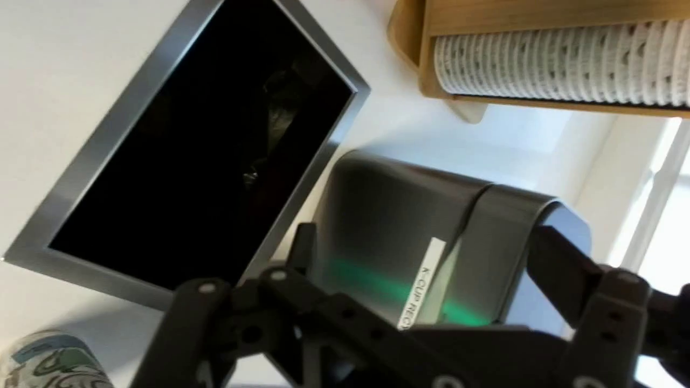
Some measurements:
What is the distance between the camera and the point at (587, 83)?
341 millimetres
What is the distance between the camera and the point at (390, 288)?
330 millimetres
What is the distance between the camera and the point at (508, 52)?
373 millimetres
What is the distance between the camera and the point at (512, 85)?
392 millimetres
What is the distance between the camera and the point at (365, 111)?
429 millimetres
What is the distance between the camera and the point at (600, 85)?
335 millimetres
